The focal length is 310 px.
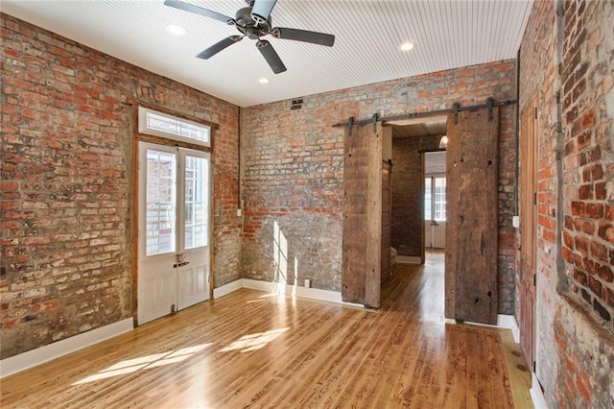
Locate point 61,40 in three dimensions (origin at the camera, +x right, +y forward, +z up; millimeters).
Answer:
(-2540, 3176, 1695)

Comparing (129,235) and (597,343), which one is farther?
(129,235)

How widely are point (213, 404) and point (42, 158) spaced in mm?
2821

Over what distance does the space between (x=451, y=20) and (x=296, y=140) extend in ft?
9.12

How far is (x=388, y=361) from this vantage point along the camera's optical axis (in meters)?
2.99

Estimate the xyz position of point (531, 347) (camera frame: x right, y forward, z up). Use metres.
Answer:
(2.00, 2.74, -1.27)

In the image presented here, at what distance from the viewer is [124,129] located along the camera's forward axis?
12.3 feet

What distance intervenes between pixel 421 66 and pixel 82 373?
4941 millimetres

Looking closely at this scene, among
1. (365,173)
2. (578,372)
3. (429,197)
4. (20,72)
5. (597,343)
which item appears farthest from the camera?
(429,197)

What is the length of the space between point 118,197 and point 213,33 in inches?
86.0

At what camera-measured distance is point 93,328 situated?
135 inches

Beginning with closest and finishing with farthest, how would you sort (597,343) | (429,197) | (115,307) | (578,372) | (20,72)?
1. (597,343)
2. (578,372)
3. (20,72)
4. (115,307)
5. (429,197)

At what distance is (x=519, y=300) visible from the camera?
133 inches

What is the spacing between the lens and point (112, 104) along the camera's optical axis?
362cm

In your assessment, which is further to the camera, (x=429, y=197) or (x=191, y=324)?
(x=429, y=197)

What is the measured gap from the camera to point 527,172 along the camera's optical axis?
303 centimetres

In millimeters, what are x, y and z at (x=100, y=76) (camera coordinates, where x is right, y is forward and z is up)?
(-2364, 3504, 1464)

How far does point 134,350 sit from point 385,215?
13.4ft

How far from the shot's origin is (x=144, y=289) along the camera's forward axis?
13.0 ft

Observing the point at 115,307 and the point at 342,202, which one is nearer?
the point at 115,307

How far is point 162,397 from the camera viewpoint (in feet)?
8.00

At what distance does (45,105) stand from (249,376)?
3300 millimetres

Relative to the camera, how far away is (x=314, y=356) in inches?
122
